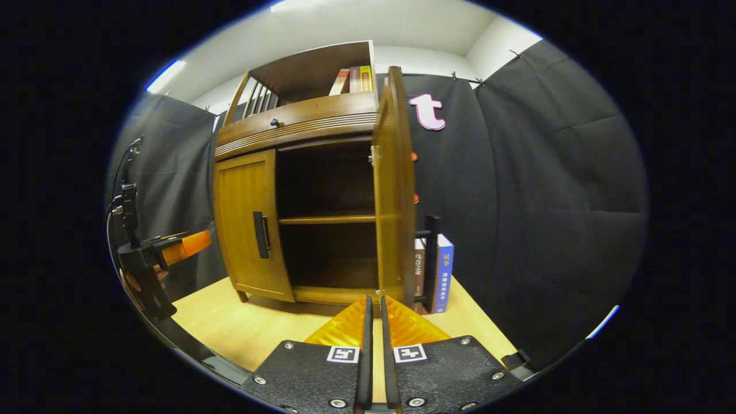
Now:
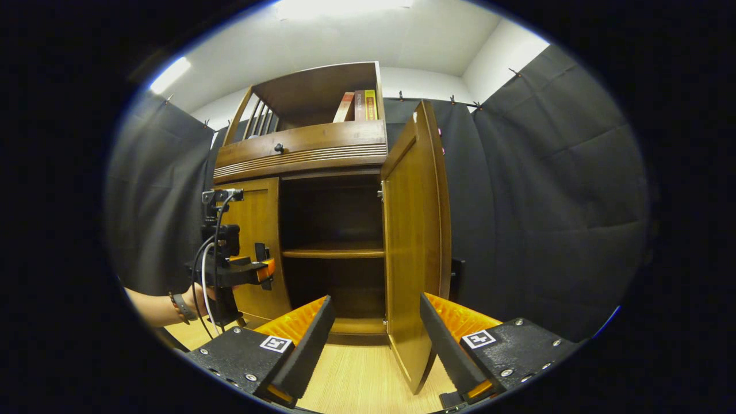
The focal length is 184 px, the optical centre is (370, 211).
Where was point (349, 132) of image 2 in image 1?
[342, 103]
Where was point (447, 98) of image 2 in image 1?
[448, 73]
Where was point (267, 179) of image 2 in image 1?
[264, 152]
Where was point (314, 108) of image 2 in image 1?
[312, 86]
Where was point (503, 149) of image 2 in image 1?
[505, 125]
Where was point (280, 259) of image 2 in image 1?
[277, 226]
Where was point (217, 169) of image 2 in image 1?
[218, 148]
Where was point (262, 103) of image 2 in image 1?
[260, 85]
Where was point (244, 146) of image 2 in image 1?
[242, 124]
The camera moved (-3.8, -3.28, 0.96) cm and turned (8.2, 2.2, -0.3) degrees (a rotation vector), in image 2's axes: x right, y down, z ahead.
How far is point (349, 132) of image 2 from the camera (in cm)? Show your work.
Same point in image 1: (342, 103)
Lens distortion: too large to triangulate
Estimated depth: about 45.7 cm
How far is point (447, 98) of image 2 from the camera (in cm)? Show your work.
Same point in image 1: (448, 73)
Lens distortion: too large to triangulate
Estimated depth: about 123.4 cm
